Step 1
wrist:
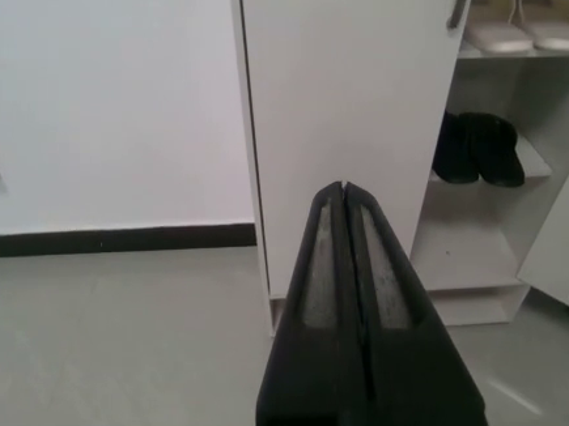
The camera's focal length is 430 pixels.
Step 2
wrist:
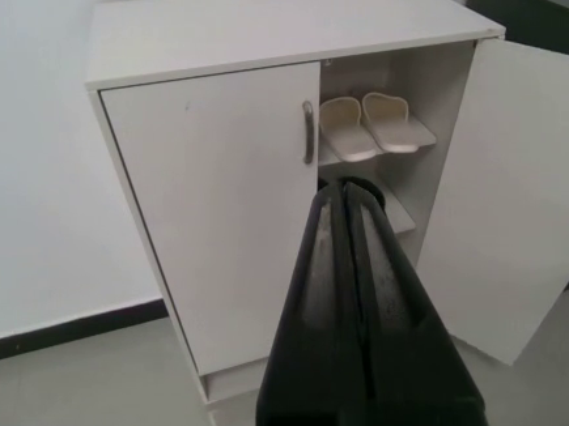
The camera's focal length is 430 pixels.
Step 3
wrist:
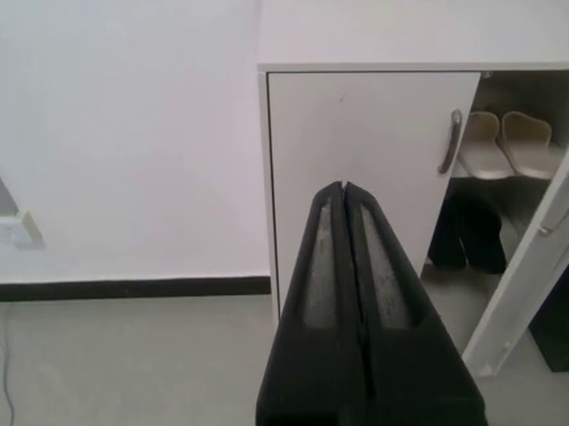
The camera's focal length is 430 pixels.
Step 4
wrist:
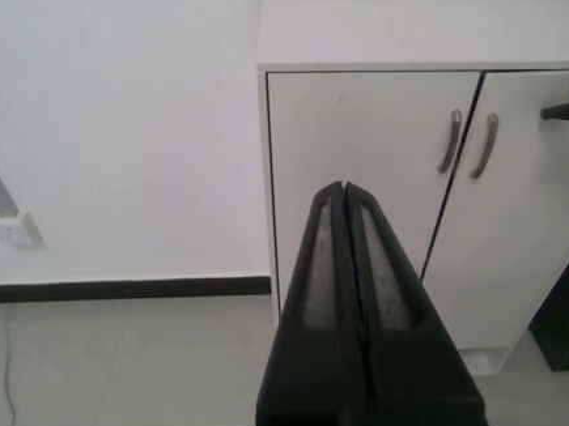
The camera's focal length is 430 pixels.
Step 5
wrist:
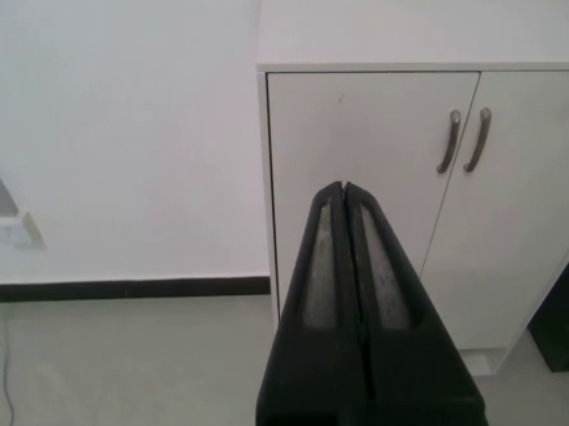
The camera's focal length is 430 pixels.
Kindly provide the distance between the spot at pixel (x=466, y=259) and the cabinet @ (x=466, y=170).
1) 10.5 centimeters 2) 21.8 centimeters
2
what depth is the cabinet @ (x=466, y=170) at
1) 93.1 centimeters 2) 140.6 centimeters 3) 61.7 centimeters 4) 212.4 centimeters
3
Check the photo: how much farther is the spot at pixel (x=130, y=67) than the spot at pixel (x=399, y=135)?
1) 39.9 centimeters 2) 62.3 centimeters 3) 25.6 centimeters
3
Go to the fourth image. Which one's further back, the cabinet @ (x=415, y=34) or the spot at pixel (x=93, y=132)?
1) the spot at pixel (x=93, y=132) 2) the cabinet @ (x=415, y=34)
1
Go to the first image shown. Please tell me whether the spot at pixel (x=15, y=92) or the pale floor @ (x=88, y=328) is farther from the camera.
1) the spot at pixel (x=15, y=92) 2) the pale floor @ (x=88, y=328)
2
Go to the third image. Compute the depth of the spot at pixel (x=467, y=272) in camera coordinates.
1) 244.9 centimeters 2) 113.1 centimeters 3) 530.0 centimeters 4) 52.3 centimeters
2
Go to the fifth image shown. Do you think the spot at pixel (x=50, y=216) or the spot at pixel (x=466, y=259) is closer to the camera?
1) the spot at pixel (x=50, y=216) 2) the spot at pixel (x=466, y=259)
2
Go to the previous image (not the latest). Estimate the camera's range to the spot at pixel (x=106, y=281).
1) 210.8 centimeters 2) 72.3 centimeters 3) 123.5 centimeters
3
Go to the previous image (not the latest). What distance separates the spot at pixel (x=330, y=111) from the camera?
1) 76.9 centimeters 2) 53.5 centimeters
2
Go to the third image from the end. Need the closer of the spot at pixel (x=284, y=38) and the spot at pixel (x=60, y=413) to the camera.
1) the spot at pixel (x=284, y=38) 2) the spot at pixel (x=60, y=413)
1
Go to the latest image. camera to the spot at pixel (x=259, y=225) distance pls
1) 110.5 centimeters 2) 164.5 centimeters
1
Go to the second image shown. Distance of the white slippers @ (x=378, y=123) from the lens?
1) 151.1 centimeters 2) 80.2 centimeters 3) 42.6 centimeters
2
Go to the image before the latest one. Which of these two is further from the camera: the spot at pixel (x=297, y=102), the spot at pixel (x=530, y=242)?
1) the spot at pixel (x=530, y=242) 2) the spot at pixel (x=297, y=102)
1
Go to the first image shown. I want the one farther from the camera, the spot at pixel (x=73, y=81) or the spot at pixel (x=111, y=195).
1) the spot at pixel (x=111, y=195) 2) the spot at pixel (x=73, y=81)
1
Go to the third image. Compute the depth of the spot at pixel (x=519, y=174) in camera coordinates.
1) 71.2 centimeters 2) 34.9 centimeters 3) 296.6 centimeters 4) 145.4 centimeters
1
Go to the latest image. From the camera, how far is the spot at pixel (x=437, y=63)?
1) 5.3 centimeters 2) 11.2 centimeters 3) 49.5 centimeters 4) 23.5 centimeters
3
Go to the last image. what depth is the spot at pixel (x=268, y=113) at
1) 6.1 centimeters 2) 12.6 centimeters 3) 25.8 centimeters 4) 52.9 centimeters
4
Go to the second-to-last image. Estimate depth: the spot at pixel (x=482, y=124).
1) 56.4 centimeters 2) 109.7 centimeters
1
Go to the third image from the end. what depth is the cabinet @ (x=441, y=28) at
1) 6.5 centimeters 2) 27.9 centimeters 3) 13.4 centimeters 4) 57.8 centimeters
4
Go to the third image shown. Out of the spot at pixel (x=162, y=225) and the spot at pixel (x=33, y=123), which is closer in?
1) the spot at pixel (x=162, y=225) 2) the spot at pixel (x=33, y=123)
2
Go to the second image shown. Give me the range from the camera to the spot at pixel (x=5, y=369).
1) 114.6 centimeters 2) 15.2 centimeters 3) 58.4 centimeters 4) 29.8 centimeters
1
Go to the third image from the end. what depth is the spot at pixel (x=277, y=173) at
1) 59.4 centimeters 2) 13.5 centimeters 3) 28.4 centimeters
1
